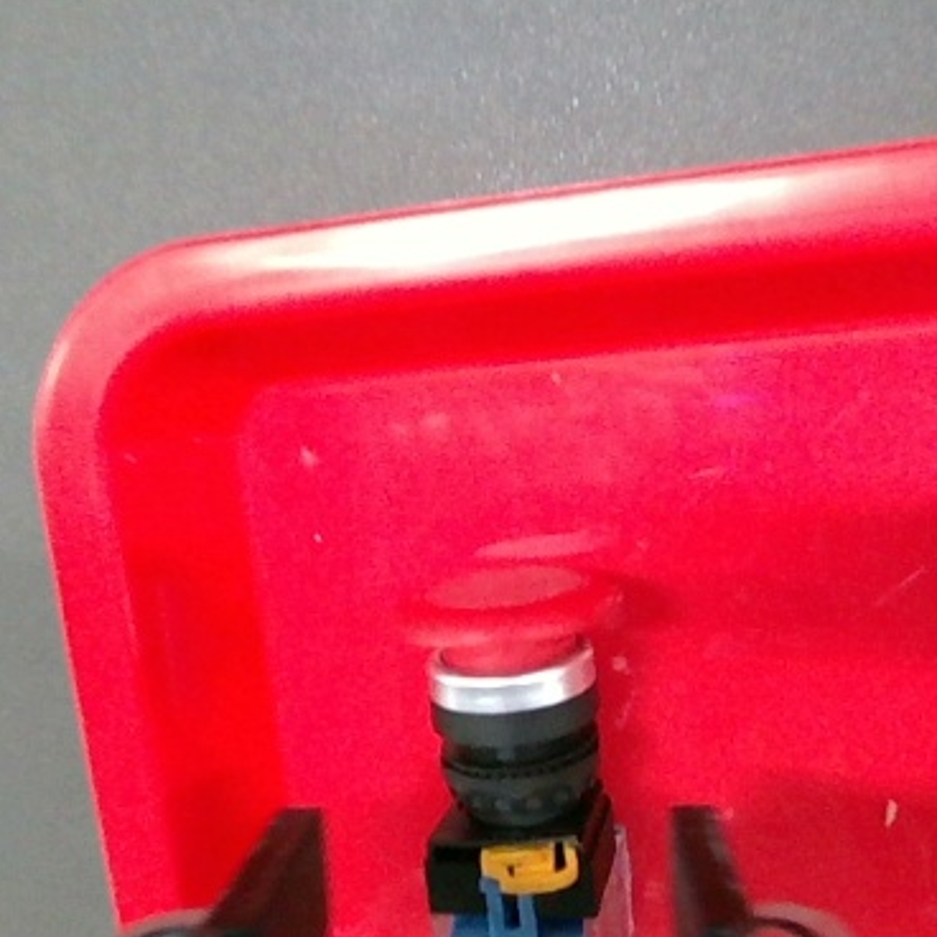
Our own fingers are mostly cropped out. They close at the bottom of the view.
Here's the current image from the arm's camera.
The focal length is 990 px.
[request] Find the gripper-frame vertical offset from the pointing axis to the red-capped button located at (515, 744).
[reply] 2.5 centimetres up.
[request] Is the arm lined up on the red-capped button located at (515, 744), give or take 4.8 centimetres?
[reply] Yes.
